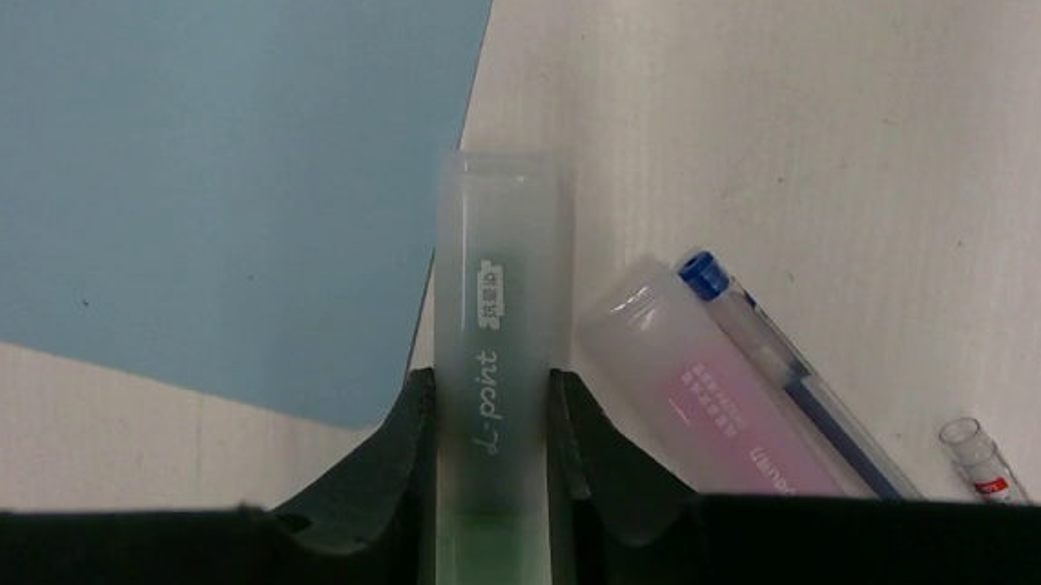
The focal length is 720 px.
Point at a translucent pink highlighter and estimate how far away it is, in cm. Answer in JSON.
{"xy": [695, 383], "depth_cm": 14.5}
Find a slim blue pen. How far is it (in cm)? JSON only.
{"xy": [786, 365], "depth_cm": 15.1}
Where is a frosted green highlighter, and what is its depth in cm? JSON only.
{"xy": [494, 292], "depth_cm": 14.1}
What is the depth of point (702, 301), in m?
0.149
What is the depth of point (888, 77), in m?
0.146
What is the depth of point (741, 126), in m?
0.148
